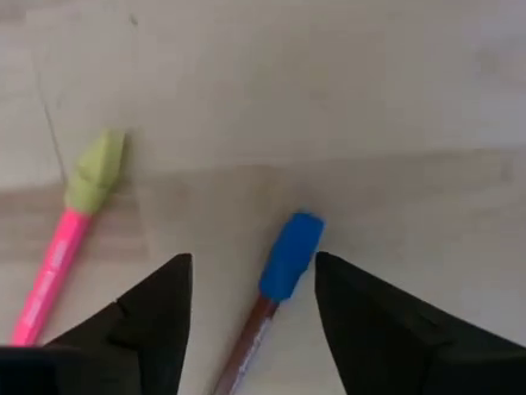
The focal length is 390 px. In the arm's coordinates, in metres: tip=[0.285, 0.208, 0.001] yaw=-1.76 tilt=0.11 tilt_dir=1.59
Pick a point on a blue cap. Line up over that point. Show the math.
Blue cap: at (298, 242)
Where the gripper would land: (254, 252)
Error right in the image: about 0.012 m
Error up in the image: about 0.005 m
Image right, in the arm's axes = (cos(yaw), sin(yaw)) = (cos(-1.76), sin(-1.76)) = (-0.188, -0.982)
Image up, in the arm's axes = (-sin(yaw), cos(yaw)) = (0.982, -0.188)
Move = error right * image right + error up * image up = 0.012 * (-0.188, -0.982) + 0.005 * (0.982, -0.188) = (0.003, -0.013) m
New position = tip + move = (0.285, 0.208) + (0.003, -0.013) = (0.288, 0.195) m
Length of the move = sqrt(0.003^2 + (-0.013)^2) = 0.013 m
Already lined up (within 0.02 m)? 0.013 < 0.02, so yes
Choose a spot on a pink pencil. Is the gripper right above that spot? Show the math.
Pink pencil: at (93, 177)
Where the gripper would land: (254, 252)
Error right in the image: about -0.048 m
Error up in the image: about 0.022 m
Image right, in the arm's axes = (cos(yaw), sin(yaw)) = (cos(-1.76), sin(-1.76)) = (-0.188, -0.982)
Image up, in the arm's axes = (-sin(yaw), cos(yaw)) = (0.982, -0.188)
Move = error right * image right + error up * image up = -0.048 * (-0.188, -0.982) + 0.022 * (0.982, -0.188) = (0.031, 0.043) m
New position = tip + move = (0.285, 0.208) + (0.031, 0.043) = (0.316, 0.251) m
Length of the move = sqrt(0.031^2 + 0.043^2) = 0.053 m
Lined up (within 0.02 m)? 0.053 >= 0.02, so no
